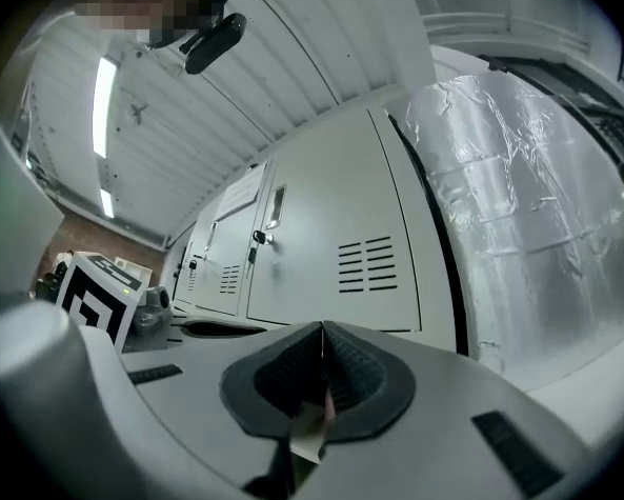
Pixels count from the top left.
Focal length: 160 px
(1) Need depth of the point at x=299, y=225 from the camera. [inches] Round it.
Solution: 10in
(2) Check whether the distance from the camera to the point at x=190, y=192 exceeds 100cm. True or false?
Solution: True
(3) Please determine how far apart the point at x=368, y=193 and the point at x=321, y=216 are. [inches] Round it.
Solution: 3in
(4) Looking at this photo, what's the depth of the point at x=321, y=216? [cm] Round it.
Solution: 24cm
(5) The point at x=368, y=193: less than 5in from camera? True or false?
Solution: False
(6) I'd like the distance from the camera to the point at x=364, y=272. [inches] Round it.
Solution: 7in
